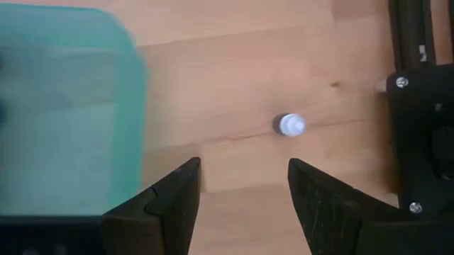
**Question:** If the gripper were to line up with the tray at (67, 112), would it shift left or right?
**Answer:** Pretty sure it's left.

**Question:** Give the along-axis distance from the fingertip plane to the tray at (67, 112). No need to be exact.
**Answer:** That'd be 11 cm.

